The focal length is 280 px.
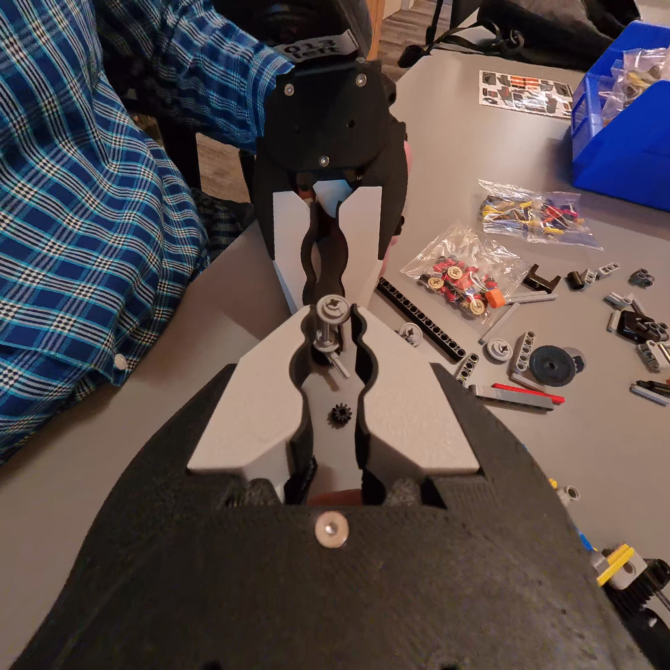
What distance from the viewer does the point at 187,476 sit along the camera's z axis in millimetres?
61

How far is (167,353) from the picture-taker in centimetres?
20.0

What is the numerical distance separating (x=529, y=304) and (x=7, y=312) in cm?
33.9

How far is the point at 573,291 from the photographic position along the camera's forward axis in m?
0.252

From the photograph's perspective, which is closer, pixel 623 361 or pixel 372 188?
pixel 372 188

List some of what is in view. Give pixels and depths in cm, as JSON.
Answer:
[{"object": "sticker sheet", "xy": [526, 94], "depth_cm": 47.5}, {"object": "blue bin", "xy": [623, 145], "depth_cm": 28.7}, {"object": "loose black gear", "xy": [337, 416], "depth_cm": 17.7}, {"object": "disc", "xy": [333, 306], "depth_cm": 14.8}, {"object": "axle assembly", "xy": [325, 342], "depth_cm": 16.7}]

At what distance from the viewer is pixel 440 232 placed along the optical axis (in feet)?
0.929

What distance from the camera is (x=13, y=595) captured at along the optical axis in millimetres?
132

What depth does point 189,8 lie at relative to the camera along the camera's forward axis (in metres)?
0.226

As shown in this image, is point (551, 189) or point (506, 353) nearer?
point (506, 353)

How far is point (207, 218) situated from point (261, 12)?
0.291 meters

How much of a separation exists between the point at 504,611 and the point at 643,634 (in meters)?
0.178

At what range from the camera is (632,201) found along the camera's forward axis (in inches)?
12.81

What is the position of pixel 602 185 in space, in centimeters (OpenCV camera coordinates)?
(30.8, -17.2, 32.4)

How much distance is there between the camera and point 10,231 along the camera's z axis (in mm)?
138

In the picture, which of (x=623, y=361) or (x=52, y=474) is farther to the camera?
(x=623, y=361)

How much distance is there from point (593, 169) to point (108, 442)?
51.3cm

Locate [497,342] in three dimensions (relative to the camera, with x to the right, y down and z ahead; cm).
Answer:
(12.3, 0.6, 21.3)
